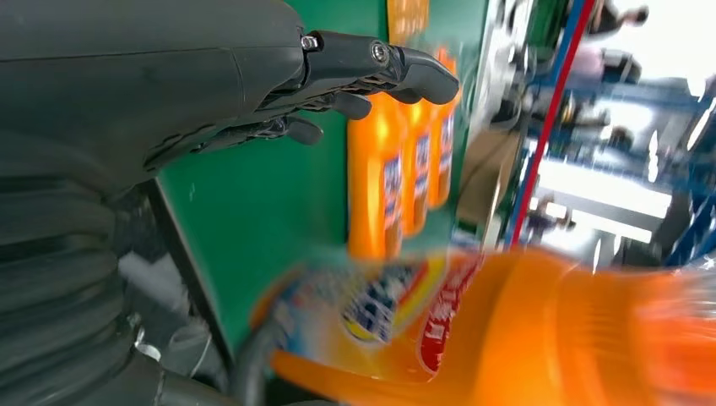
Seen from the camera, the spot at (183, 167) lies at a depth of 28 centimetres.
